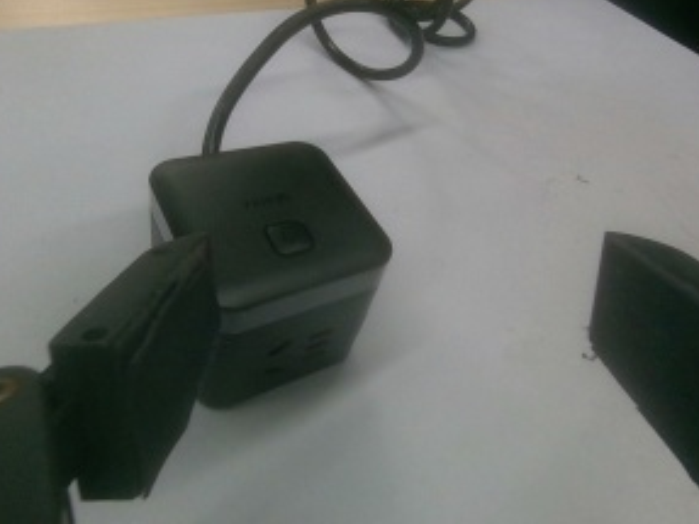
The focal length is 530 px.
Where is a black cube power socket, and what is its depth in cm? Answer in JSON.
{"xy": [300, 249], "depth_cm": 14.7}
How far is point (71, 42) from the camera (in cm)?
28.7
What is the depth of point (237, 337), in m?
0.143
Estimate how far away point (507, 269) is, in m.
0.248
